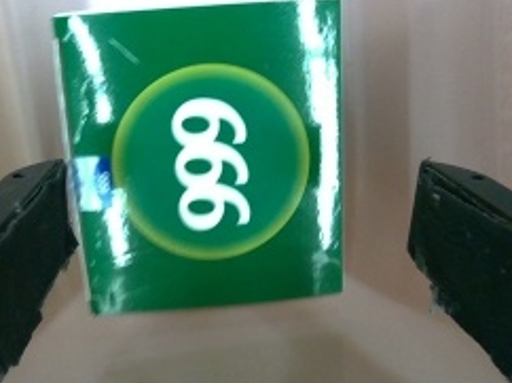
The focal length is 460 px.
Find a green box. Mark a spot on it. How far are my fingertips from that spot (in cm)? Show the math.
Where the fingertips would meet: at (234, 191), depth ≈ 11.2 cm
Green box: at (204, 85), depth ≈ 8.4 cm
Ahead = object depth - fingertip depth = 8.4 - 11.2 = -2.8 cm
Right of the fingertips ≈ -0.8 cm
Down from the fingertips ≈ -2.1 cm
Straight-line distance = √(ahead² + right² + down²) = √((-2.8)² + (-0.8)² + (-2.1)²) = 3.6 cm
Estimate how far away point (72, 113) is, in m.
0.09
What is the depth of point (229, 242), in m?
0.09
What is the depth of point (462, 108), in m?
0.20
